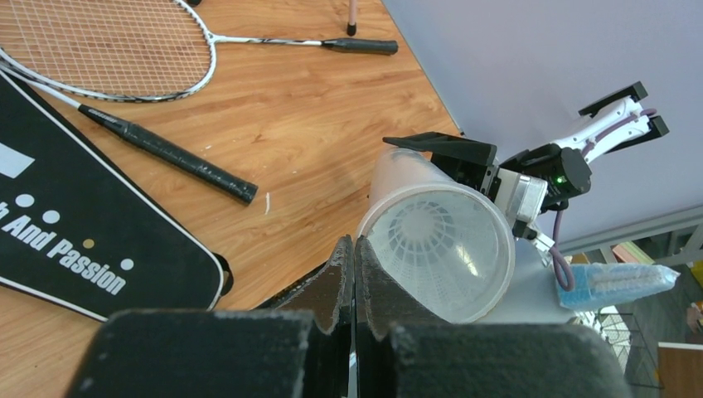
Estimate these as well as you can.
Q: What's the camera's distance to the surface at column 37, row 114?
A: 0.359m.
Q: What's the camera depth reading for the surface at column 496, row 237?
A: 0.158m.
Q: Find the depth of the white shuttlecock near column 423, row 232.
A: 0.166m.
Q: Give me the range from the camera to the surface at column 133, row 263.
A: 0.354m.
